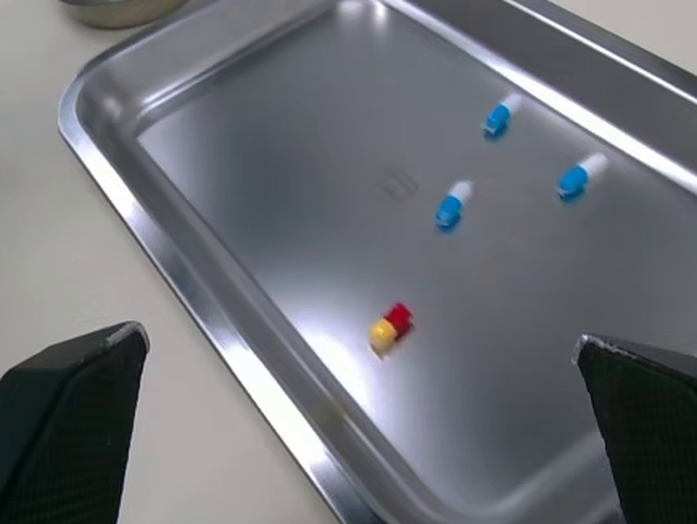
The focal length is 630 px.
Report the depth value at the spot at (263,294). Tell me briefly. Answer: 0.249 metres, roughly.
What is the distance between the camera and the spot at (42,218)? Tell me briefly. Answer: 0.296 metres or so.
I need to know which of the spot at (499,397) and the spot at (55,347) is farther from the camera. Tell me briefly. Answer: The spot at (499,397), I'd say.
Which is closer to the camera if you compare the spot at (86,294) and the spot at (44,465)? Tell me briefly. Answer: Should be the spot at (44,465).
What depth would a depth sensor at the camera report for the spot at (411,371)? Tell me briefly. Answer: Looks like 0.226 metres.
